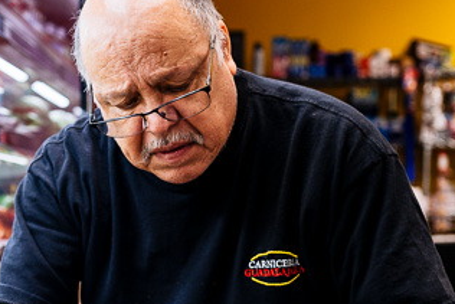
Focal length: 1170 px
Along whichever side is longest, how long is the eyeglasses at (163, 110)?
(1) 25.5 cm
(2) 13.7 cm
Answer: (2) 13.7 cm
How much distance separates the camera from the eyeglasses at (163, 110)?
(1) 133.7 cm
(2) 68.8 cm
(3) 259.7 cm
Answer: (1) 133.7 cm
